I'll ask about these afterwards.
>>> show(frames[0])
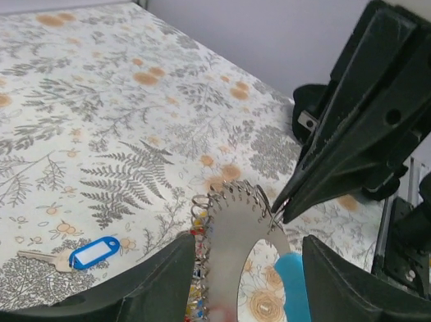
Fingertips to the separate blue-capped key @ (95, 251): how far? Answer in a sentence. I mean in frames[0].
From the fingertips, the distance to the separate blue-capped key @ (95, 251) comes to 0.222 m.
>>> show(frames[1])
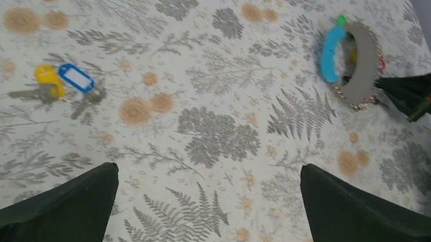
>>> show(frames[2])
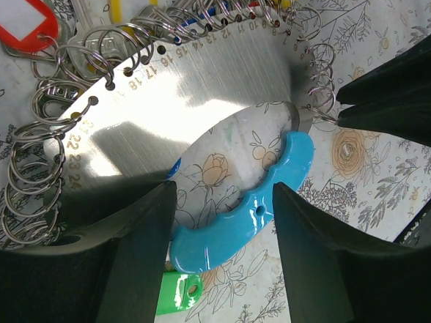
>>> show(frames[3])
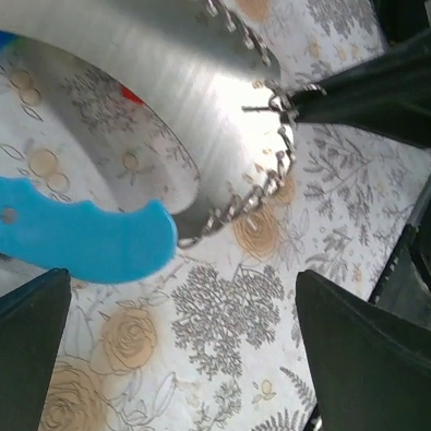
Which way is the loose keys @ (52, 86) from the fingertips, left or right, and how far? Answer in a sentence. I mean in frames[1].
Laterally, the loose keys @ (52, 86) lies away from the gripper tips by 0.194 m to the left.
